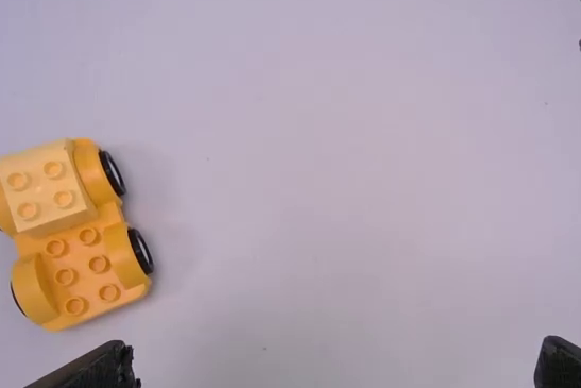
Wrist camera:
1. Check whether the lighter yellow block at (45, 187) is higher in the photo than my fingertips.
yes
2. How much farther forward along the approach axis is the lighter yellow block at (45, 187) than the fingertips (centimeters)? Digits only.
11.3
